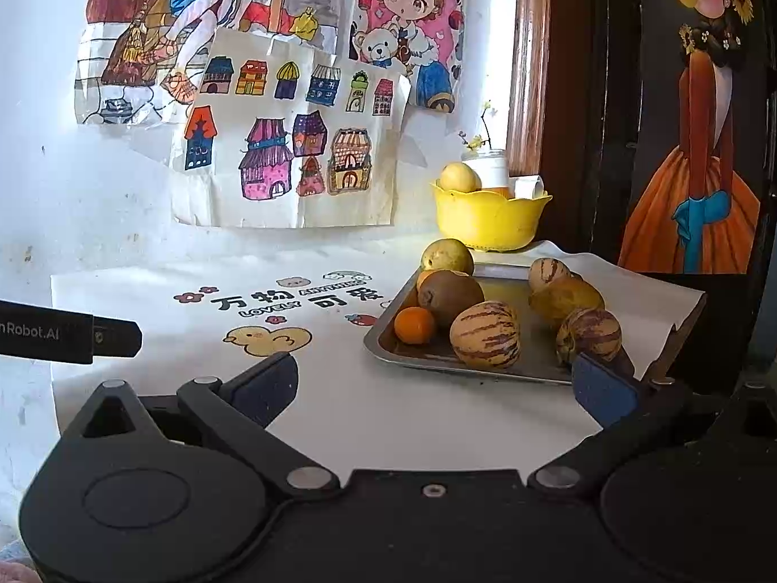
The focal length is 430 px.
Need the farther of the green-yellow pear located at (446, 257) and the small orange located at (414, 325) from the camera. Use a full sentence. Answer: Between the green-yellow pear located at (446, 257) and the small orange located at (414, 325), the greater distance from the camera belongs to the green-yellow pear.
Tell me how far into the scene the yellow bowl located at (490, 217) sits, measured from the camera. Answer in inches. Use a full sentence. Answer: From the lens, the yellow bowl located at (490, 217) is about 25.8 in away.
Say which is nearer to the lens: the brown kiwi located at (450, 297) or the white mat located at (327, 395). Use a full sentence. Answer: Of the brown kiwi located at (450, 297) and the white mat located at (327, 395), the shallower in depth is the white mat.
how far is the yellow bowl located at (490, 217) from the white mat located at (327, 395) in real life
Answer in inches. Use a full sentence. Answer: The white mat located at (327, 395) and the yellow bowl located at (490, 217) sit about 17.8 in from each other.
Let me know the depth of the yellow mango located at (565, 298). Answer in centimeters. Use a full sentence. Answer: Looking through the camera, the yellow mango located at (565, 298) is about 36.1 cm away.
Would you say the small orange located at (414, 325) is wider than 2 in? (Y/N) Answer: N.
